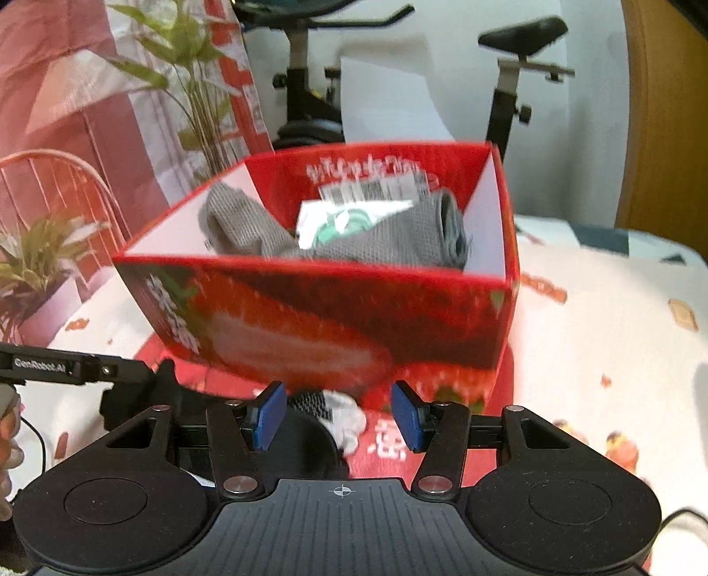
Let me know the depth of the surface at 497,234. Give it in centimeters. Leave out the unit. 17.4
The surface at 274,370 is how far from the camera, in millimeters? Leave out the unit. 248
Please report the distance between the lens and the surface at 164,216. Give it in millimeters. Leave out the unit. 294
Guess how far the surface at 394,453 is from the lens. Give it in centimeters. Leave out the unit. 20.9
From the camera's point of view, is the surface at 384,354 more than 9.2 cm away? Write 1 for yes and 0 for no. 1
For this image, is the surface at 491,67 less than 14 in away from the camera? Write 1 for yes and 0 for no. 0
